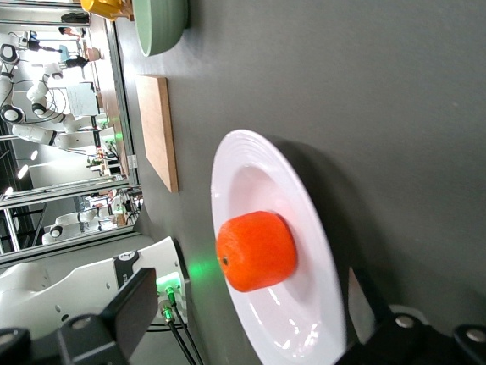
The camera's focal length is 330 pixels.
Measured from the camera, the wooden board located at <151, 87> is 676 millimeters away.
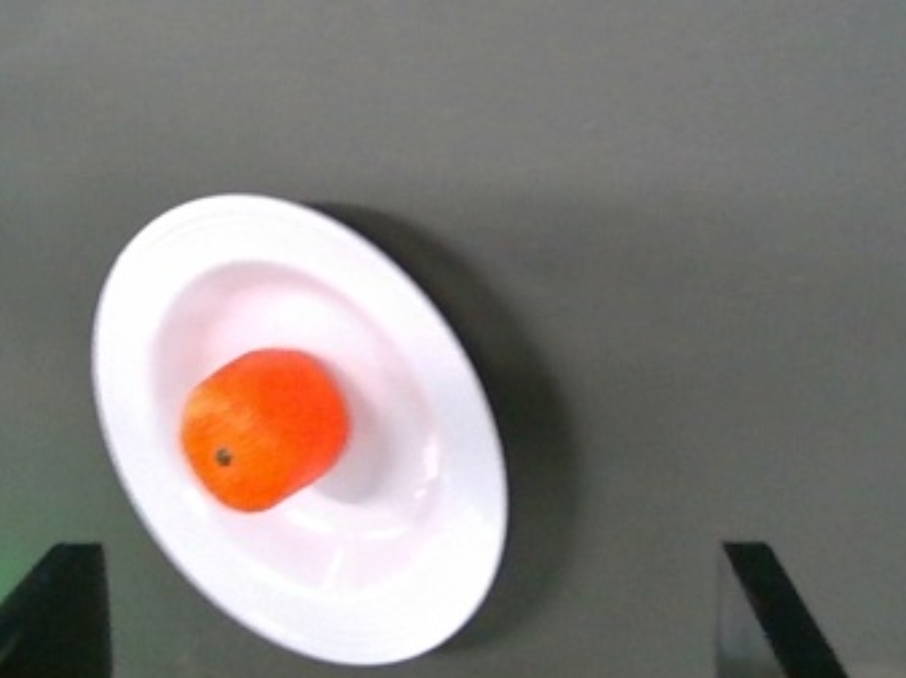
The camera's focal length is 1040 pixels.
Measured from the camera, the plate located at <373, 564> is 456 millimeters away.
